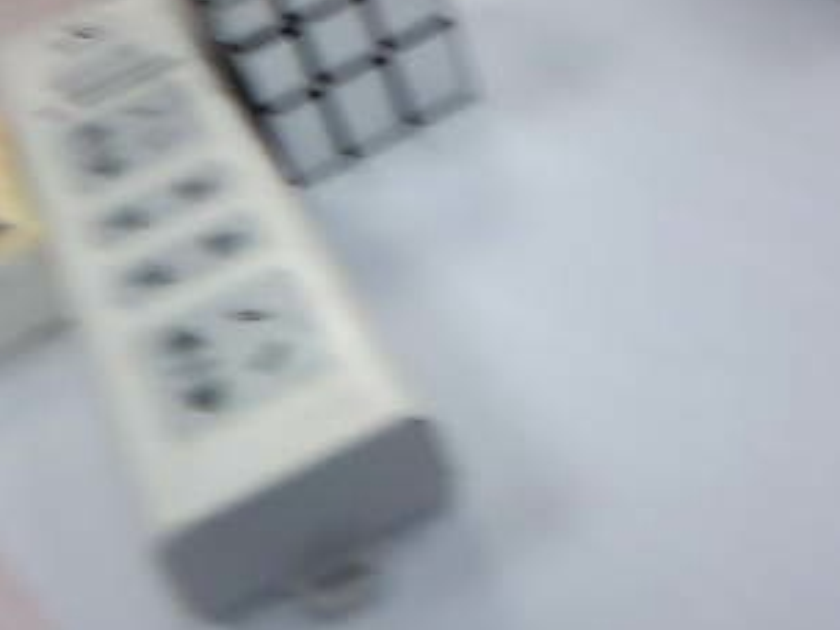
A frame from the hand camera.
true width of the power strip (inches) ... 2.0
